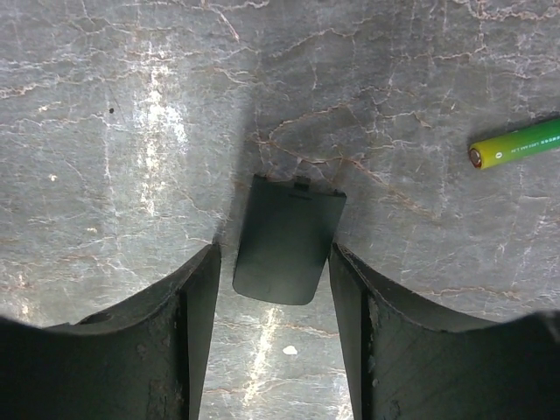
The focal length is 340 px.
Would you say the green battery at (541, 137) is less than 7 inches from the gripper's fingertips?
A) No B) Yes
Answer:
B) Yes
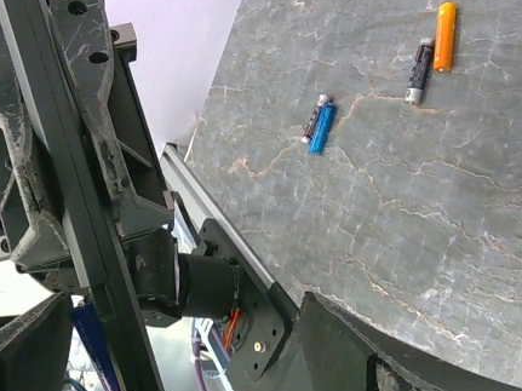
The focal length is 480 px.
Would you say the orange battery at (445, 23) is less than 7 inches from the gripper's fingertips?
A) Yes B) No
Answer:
B) No
